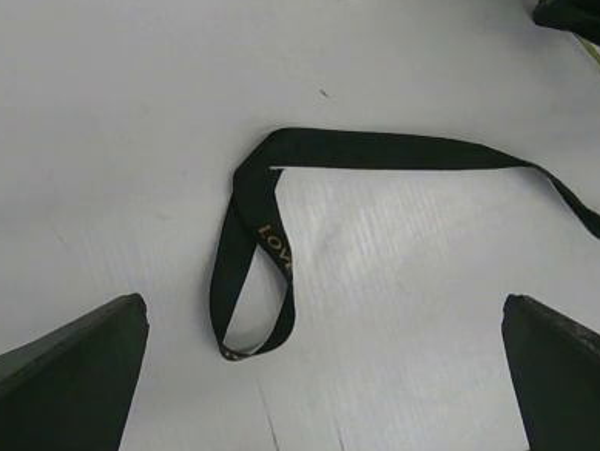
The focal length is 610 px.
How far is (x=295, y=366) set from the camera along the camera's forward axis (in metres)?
0.381

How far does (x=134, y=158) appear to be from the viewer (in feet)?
1.201

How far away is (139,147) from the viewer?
0.367 meters

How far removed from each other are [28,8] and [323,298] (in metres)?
0.244

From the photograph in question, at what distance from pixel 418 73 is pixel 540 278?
0.167 m

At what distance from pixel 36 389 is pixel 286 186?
0.966 ft

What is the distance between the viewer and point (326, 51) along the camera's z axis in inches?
15.50

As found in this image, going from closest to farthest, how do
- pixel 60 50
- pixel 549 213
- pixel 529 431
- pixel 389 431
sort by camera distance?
pixel 529 431
pixel 60 50
pixel 389 431
pixel 549 213

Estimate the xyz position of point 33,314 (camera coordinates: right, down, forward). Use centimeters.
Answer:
(-15.2, 5.1, 35.0)

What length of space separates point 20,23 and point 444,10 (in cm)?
26.8

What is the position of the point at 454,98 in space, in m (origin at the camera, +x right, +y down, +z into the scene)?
(0.106, -0.087, 0.411)

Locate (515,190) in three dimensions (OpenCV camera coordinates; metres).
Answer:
(0.152, -0.024, 0.418)

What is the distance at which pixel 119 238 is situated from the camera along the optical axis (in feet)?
1.188

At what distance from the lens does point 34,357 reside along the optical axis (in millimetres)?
102

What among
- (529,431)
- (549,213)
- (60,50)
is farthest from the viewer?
(549,213)

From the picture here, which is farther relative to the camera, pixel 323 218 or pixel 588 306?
pixel 588 306

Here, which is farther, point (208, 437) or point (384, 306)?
point (384, 306)

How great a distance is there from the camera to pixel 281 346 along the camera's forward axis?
37.9 cm

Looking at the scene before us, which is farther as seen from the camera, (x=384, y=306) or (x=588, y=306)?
(x=588, y=306)

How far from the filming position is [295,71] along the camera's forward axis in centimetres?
38.9

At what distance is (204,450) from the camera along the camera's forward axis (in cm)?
36.6

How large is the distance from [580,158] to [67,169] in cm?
34.8

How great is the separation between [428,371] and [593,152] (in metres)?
0.202
